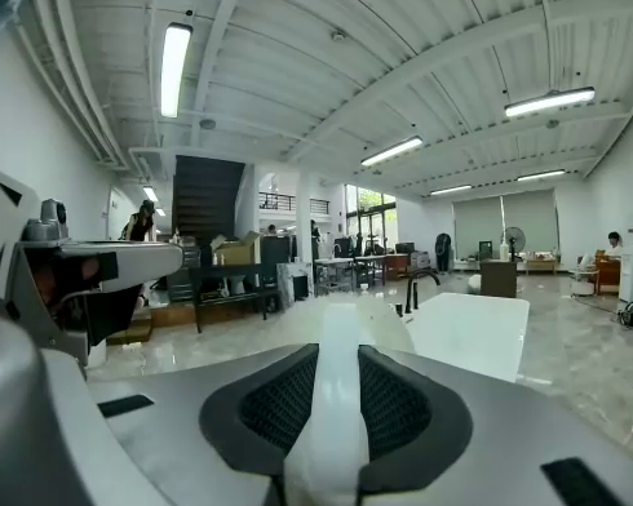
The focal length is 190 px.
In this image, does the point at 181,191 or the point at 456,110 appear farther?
the point at 181,191

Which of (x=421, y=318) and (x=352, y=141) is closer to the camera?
(x=421, y=318)

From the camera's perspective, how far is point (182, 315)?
2603mm

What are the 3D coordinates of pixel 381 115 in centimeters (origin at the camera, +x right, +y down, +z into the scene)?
(90.0, -199.8, 236.2)

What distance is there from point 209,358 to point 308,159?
12.417ft

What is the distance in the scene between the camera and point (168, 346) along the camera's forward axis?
6.200 ft

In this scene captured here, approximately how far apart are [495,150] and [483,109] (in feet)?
5.010

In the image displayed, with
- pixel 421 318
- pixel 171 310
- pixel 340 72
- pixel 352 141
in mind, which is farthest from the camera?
pixel 352 141

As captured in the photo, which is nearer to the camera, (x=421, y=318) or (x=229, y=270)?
(x=421, y=318)

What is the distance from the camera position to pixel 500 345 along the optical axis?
609 millimetres

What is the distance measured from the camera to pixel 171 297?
2.716 metres

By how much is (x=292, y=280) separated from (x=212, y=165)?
8.856 feet

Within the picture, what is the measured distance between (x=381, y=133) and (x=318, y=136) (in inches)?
42.71

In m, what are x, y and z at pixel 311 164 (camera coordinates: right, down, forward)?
(-0.120, -1.876, 3.935)

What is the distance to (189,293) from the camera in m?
2.839

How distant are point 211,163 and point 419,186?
16.211 feet

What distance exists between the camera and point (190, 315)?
8.716 ft

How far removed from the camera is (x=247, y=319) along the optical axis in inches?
113.68

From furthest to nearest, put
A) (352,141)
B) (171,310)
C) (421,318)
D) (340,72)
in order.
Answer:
(352,141)
(171,310)
(340,72)
(421,318)

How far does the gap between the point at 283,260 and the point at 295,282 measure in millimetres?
759

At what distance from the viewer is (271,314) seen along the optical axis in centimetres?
311.7

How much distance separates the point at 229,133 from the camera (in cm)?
282.1

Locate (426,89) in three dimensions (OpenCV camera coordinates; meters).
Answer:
(1.286, -2.000, 1.708)
